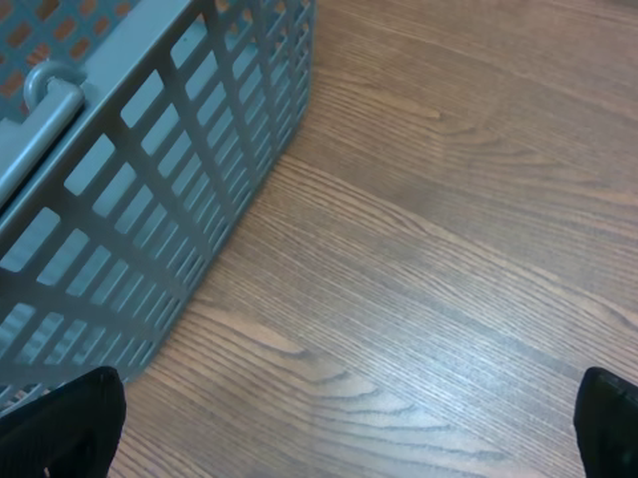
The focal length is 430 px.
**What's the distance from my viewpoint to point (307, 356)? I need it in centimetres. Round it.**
37 cm

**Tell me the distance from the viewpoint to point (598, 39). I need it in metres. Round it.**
0.48 m

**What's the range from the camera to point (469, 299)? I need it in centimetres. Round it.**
38 cm

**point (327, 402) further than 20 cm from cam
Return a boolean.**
true

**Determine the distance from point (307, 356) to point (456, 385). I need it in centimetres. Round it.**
13 cm

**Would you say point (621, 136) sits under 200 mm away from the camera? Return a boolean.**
false

